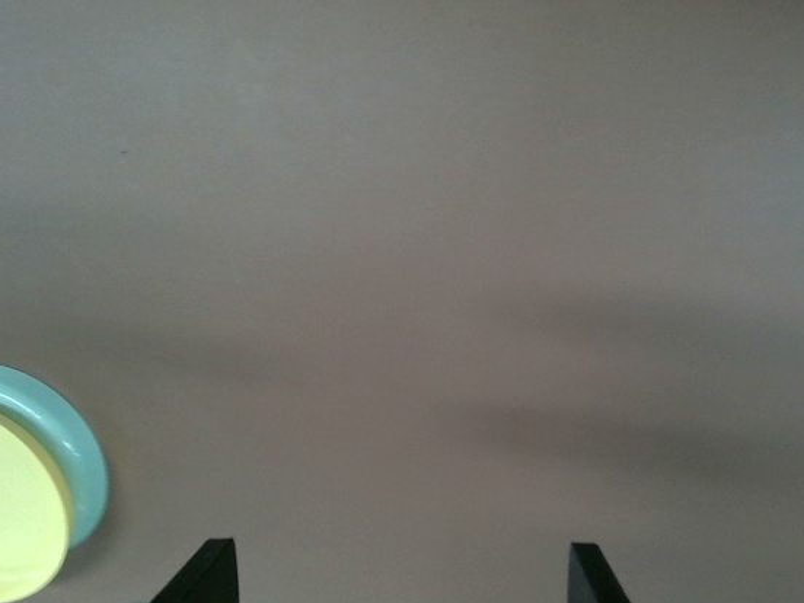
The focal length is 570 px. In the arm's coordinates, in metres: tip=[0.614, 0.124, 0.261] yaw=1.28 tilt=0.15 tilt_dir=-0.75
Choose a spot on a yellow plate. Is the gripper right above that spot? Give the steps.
Yellow plate: at (24, 495)
Where the gripper would land: (452, 343)
Offset right in the picture ≈ -0.332 m
Offset up in the picture ≈ -0.116 m
Picture right, in the arm's axes = (cos(yaw), sin(yaw)) = (cos(1.28), sin(1.28)) = (0.287, 0.958)
Picture up, in the arm's axes = (-sin(yaw), cos(yaw)) = (-0.958, 0.287)
Move = offset right * picture right + offset up * picture up = -0.332 * (0.287, 0.958) + (-0.116) * (-0.958, 0.287) = (0.016, -0.351) m
Goal = tip + move = (0.614, 0.124) + (0.016, -0.351) = (0.630, -0.227) m
Length of the move = sqrt(0.016^2 + (-0.351)^2) = 0.351 m
Lined up (within 0.02 m)? 0.351 >= 0.02, so no
